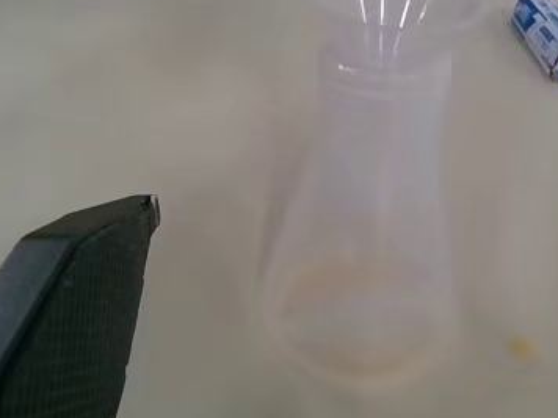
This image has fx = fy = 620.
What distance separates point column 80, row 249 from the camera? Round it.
It's 0.08 m away.

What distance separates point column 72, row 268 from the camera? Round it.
It's 0.07 m away.

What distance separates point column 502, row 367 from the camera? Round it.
It's 0.25 m away.

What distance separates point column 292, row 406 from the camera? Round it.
It's 0.24 m away.

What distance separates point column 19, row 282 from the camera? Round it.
It's 0.07 m away.

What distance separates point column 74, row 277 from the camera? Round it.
It's 0.07 m away.

